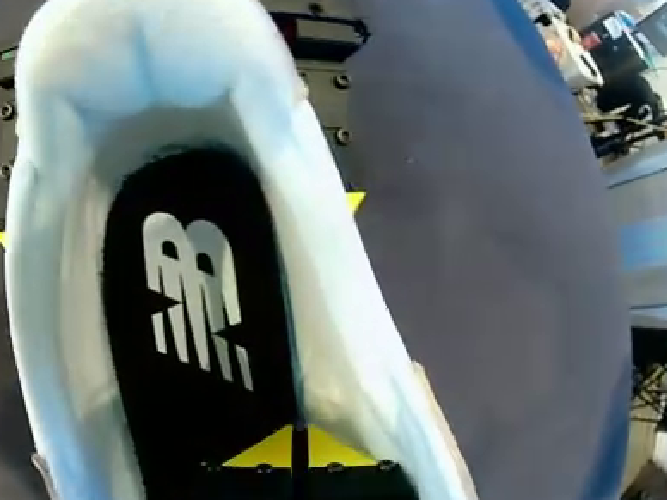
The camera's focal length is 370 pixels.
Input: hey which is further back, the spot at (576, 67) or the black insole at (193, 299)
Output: the spot at (576, 67)
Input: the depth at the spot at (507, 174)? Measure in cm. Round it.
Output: ~22cm
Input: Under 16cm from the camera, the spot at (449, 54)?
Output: no
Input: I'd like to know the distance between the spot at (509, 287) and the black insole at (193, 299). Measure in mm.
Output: ~183mm
